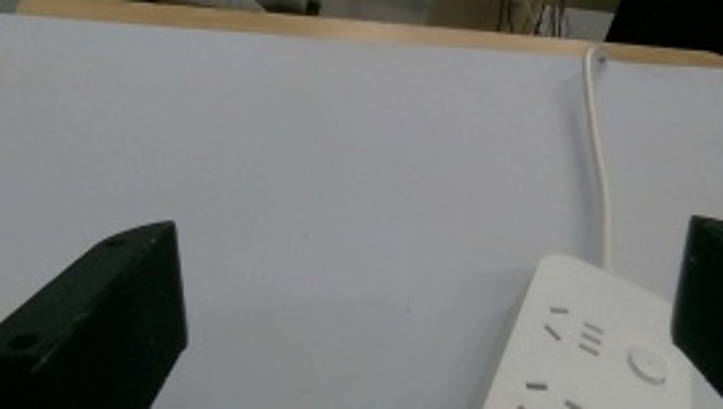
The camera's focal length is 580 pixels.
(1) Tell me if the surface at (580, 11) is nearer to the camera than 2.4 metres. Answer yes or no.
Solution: Yes
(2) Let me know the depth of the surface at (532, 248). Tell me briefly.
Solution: Close to 0.305 metres.
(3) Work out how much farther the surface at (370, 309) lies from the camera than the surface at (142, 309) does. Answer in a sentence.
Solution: The surface at (370, 309) is 0.164 metres farther back.
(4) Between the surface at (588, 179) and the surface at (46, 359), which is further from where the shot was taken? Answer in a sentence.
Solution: That's the surface at (588, 179).
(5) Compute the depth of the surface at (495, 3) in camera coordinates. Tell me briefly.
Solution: Depth: 1.708 metres.
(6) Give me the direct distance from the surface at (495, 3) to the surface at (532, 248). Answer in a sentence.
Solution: I get 1.563 metres.
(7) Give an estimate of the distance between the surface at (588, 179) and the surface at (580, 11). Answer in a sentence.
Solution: My estimate is 1.589 metres.
